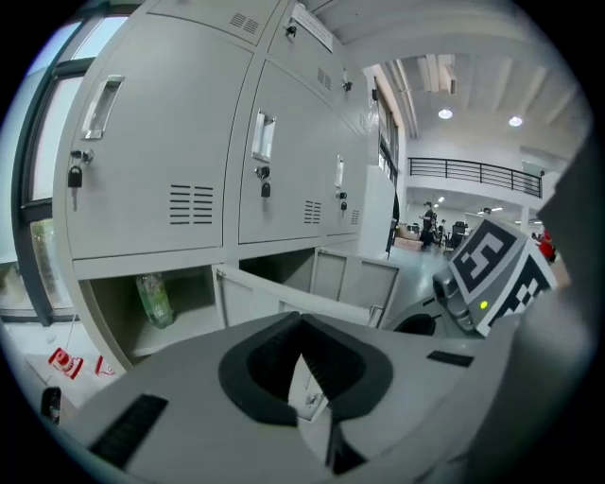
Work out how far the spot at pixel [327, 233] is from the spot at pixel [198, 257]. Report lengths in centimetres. 35.8
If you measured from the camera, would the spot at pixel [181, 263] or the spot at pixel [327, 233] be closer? spot at pixel [181, 263]
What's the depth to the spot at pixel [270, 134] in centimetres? 24.6
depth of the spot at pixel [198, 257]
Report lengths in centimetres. 20.3
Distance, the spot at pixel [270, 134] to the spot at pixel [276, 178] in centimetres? 9.1
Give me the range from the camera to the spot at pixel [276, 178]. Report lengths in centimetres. 28.0
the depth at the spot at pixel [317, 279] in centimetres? 45.4
